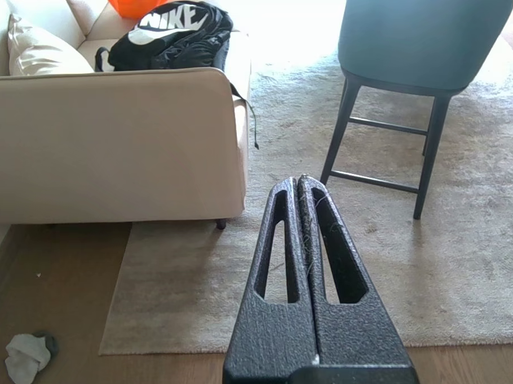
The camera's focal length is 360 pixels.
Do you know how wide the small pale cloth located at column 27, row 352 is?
12 centimeters

